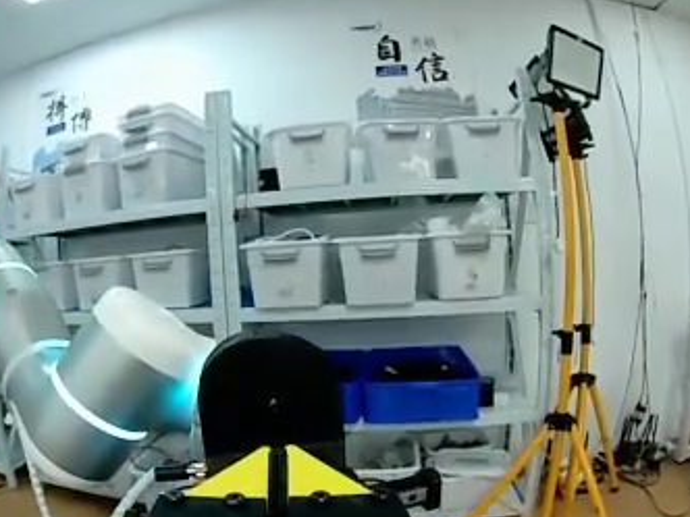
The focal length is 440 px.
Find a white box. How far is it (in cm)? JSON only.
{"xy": [381, 266], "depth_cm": 140.4}
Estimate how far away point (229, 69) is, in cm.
209.3
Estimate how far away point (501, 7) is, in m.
1.763
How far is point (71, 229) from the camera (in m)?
1.749
